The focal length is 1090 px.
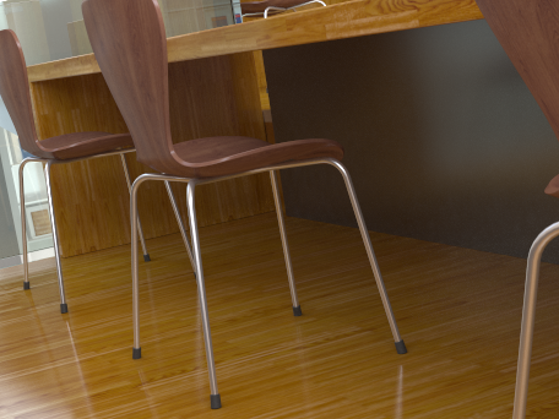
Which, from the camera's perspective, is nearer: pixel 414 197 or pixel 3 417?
pixel 3 417

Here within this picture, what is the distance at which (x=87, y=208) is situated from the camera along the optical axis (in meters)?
3.43

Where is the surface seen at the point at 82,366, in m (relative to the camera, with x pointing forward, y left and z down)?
(2.13, 0.39, 0.31)

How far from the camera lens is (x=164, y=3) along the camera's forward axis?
11.8 ft

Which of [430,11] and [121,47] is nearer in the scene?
[430,11]

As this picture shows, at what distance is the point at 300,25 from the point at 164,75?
0.23 meters

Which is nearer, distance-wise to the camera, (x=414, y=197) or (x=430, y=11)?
(x=430, y=11)

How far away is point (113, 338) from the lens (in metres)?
2.31

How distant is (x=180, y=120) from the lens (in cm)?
355

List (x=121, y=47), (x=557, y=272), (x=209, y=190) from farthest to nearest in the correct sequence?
(x=209, y=190), (x=557, y=272), (x=121, y=47)

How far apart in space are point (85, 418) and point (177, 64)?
191 cm

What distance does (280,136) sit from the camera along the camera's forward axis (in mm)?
3512

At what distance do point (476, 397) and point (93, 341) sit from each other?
971 mm

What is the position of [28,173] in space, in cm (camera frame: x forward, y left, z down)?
(340, 79, -11)

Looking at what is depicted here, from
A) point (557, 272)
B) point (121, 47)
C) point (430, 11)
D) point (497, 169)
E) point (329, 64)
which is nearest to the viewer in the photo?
point (430, 11)

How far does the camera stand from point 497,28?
1.02 metres

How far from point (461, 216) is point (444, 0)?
1.40 m

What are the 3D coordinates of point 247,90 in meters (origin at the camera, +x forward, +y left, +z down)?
(3.64, 0.11, -0.40)

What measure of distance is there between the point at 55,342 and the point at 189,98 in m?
1.38

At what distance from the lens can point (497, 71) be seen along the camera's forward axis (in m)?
2.45

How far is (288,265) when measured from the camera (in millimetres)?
2237

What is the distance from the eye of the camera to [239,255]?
3.03m

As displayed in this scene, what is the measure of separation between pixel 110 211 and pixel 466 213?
1.28 m
